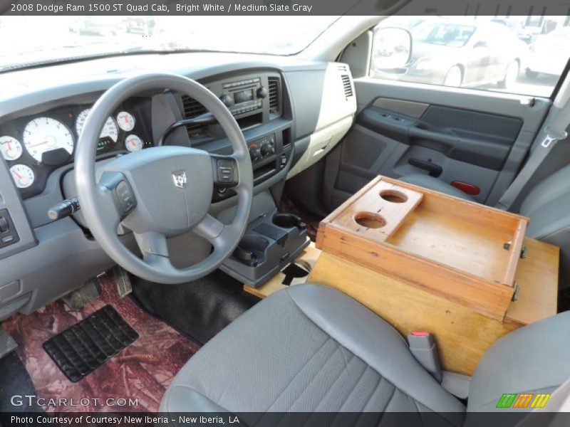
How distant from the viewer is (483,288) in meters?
1.01

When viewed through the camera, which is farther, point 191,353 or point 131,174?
point 191,353

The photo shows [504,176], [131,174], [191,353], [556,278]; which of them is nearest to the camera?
[131,174]

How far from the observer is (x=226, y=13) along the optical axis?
1.81m

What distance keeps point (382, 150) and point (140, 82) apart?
1.61 meters

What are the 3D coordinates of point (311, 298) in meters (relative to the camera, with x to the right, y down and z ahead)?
(0.08, 0.25, 1.18)

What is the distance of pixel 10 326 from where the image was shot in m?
1.49

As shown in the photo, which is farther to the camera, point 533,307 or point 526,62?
point 526,62

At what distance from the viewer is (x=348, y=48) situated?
90.6 inches

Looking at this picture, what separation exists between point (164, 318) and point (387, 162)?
1436 mm

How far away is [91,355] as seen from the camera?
5.06ft

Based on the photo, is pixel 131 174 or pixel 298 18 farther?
pixel 298 18

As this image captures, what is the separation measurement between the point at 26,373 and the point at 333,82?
6.08ft

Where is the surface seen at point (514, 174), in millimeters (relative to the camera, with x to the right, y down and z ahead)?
(1115, -193, 1963)

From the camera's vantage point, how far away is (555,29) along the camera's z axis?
1867 millimetres

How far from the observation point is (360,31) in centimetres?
214

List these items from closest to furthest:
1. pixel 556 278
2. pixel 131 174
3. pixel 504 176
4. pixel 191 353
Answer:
pixel 131 174
pixel 556 278
pixel 191 353
pixel 504 176

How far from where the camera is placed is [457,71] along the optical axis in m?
2.16

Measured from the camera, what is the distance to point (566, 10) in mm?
1802

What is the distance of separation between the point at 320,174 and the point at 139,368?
153 centimetres

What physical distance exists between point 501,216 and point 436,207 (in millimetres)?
207

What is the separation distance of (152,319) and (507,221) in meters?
1.42

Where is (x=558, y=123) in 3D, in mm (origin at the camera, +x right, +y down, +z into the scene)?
(1126, -370, 1656)
